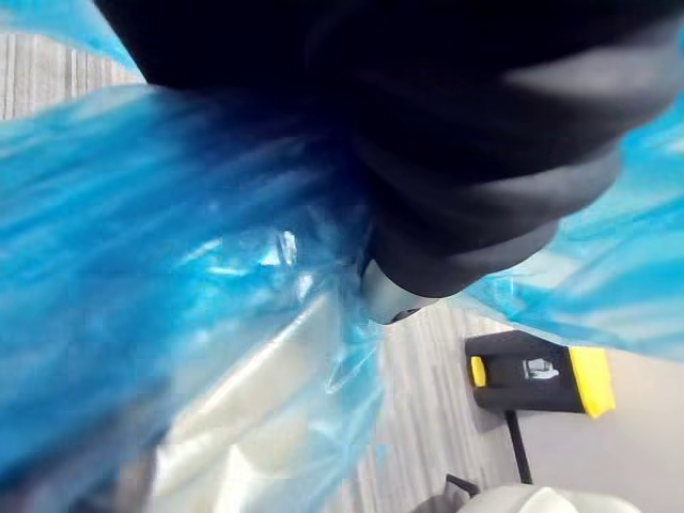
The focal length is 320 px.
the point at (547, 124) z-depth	61 mm
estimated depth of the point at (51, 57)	552 mm
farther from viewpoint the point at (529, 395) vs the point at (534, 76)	the point at (529, 395)
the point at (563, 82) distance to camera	62 mm
